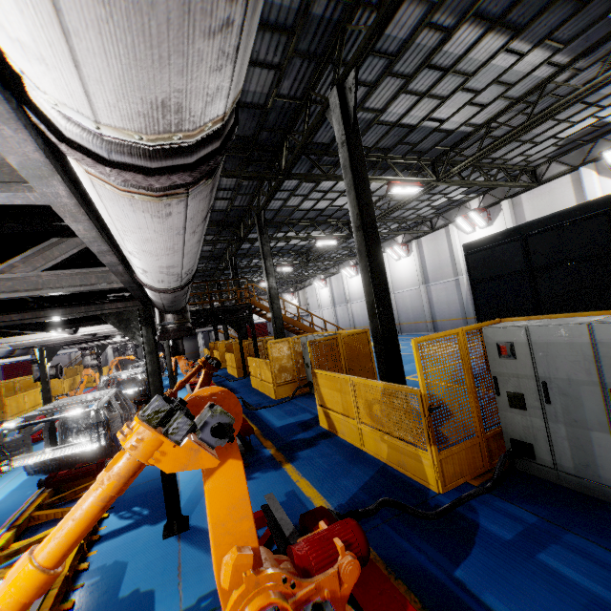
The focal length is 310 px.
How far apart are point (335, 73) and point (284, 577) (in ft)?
29.7

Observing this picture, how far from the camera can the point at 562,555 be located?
3.10 meters

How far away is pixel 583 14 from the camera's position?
7672mm

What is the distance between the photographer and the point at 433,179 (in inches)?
550

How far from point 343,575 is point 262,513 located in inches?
106

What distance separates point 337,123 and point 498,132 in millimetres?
9644

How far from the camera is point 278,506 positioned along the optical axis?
410 cm

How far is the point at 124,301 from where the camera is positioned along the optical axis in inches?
185

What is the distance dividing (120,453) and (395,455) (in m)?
4.82

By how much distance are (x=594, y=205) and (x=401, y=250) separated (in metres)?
19.3

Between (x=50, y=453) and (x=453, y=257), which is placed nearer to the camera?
(x=50, y=453)

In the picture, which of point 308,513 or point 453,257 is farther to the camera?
point 453,257

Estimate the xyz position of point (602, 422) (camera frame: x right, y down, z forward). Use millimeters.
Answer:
(3515, 1382, 3611)

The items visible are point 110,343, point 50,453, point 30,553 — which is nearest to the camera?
point 30,553

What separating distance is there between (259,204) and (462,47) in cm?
907

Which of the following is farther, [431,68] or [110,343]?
[110,343]

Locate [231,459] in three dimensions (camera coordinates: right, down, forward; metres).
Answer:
(-0.50, 1.03, 2.05)

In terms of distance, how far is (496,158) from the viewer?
598 inches

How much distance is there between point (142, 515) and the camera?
17.0ft

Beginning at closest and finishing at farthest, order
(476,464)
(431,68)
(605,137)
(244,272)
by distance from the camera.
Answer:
(476,464) < (431,68) < (605,137) < (244,272)

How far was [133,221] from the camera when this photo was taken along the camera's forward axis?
44.9 inches

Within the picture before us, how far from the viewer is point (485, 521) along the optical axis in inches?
147

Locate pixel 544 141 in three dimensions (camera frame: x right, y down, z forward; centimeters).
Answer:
(1107, -758, 1414)
